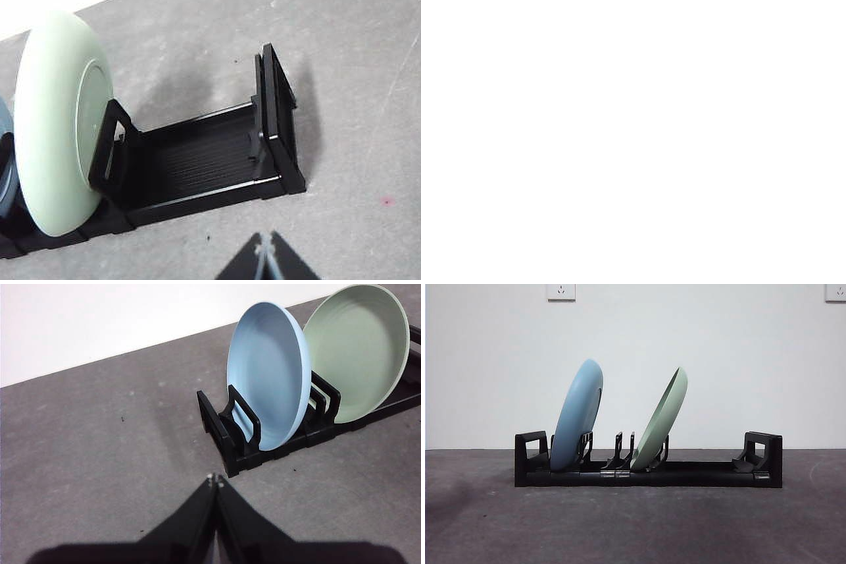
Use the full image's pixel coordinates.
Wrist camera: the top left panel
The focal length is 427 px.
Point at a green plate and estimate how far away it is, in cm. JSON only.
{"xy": [64, 119], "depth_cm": 31.7}
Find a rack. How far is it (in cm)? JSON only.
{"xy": [273, 119], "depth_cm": 33.8}
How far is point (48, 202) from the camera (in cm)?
32.2
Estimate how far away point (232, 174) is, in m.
0.42
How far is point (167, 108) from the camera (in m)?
0.52
